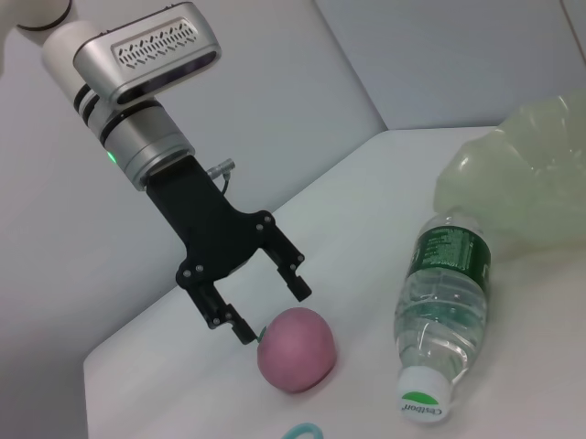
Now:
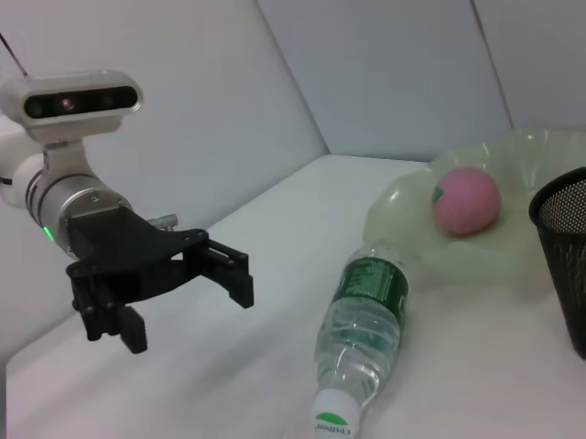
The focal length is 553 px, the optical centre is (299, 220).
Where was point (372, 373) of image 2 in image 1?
[458, 349]
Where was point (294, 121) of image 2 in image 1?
[347, 99]
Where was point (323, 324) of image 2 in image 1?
[400, 300]
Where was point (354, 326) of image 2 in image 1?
[435, 298]
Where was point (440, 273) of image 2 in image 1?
[525, 238]
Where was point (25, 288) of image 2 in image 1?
[95, 287]
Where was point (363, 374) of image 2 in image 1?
[448, 350]
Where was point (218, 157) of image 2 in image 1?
[273, 143]
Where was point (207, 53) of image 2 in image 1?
[254, 37]
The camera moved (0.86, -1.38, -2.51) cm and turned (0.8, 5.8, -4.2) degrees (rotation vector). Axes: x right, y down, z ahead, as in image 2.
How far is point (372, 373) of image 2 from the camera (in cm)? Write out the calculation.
Same point in image 1: (458, 349)
Lens distortion: small
With the camera's turn undone = (458, 349) rotated by (-0.8, -5.8, 4.2) degrees = (390, 363)
Parallax in x = 390 - 372 = 18 px
Pixels from centre = 390 - 299 = 91 px
Depth = (focal length * move right - pixels from centre * move ahead) / parallax = (553 * 0.86 - 91 * (-2.51)) / 18 = (475.58 - (-228.41)) / 18 = 703.99 / 18 = 39.1 cm
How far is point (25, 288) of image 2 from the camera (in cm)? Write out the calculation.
Same point in image 1: (95, 287)
Lens distortion: small
With the camera's turn undone = (95, 287) rotated by (-0.8, -5.8, 4.2) degrees = (23, 280)
Parallax in y = 280 - 288 = -8 px, too small to triangulate
Estimated depth ≈ 81.5 cm
